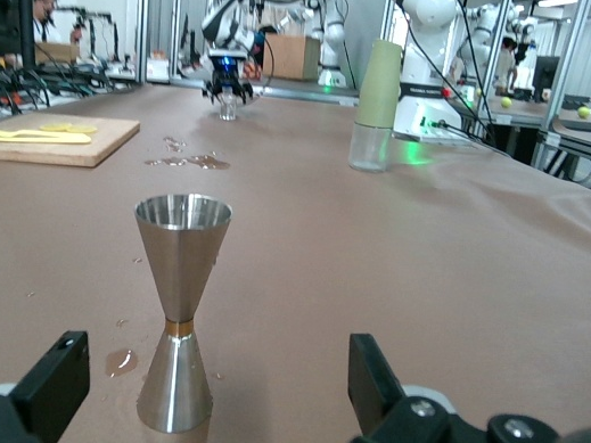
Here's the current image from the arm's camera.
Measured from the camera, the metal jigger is 23.4 cm away.
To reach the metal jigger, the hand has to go left.
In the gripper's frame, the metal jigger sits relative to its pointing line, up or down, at 6.2 cm down.
